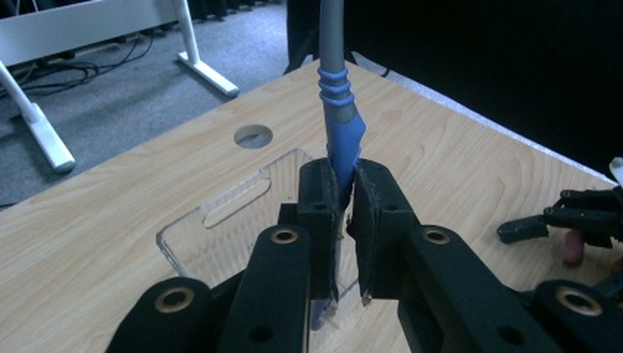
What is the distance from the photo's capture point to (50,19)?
128.0 centimetres

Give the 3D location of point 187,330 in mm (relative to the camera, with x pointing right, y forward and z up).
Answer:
(-20, 52, -25)

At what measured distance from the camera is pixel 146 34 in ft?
6.32

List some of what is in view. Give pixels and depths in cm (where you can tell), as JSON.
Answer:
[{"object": "blue-and-grey toothbrush", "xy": [338, 111], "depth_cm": 8.7}, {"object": "desk", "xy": [454, 169], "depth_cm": 38.6}, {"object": "clear plastic bin", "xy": [221, 214]}]

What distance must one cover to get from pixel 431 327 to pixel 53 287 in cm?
32.3

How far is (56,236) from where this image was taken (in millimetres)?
302

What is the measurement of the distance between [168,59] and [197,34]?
33.5 cm

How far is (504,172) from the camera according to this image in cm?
38.6

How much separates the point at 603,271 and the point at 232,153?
40.0 centimetres

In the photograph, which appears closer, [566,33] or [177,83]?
[566,33]

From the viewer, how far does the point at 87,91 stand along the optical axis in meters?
1.49

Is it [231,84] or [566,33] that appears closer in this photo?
[566,33]

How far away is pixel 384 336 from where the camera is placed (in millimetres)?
253

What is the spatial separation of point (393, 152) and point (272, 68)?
145.6 centimetres

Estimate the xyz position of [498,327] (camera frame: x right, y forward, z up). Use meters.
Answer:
(0.029, 0.049, -0.023)

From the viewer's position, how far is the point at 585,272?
11.75 inches

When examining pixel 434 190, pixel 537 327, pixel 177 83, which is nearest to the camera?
pixel 537 327

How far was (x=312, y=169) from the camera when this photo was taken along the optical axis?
99 mm
